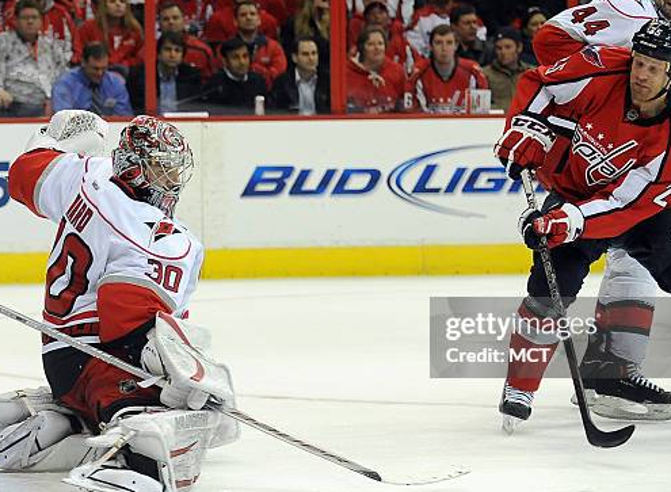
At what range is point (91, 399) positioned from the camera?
782cm

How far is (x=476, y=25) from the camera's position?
1763 cm

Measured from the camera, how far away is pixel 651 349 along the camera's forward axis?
39.5ft

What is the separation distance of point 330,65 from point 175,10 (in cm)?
84

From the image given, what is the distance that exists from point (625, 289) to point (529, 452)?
1.57 m

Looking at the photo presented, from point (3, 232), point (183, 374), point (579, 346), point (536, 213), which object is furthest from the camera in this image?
point (3, 232)

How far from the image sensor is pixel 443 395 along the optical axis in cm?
1041

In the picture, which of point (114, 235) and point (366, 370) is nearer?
point (114, 235)

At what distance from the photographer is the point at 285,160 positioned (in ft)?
55.1

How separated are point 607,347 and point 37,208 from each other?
7.91 ft

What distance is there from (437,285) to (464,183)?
913mm

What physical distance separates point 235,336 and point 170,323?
566cm

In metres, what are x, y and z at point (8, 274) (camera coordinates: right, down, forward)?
(-1.59, 0.14, 16.49)

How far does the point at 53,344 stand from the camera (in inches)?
315

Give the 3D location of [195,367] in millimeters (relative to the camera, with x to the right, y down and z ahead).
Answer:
(-306, 268, 7444)

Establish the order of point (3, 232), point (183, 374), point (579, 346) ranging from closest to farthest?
point (183, 374) → point (579, 346) → point (3, 232)

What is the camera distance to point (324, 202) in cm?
1684

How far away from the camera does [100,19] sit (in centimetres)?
1699

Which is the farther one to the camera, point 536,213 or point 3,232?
point 3,232

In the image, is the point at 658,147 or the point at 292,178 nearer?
the point at 658,147

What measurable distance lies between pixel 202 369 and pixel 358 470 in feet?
1.40

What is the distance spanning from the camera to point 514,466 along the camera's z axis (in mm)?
8195

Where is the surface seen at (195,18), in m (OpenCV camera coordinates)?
(-0.70, -1.15, 17.11)
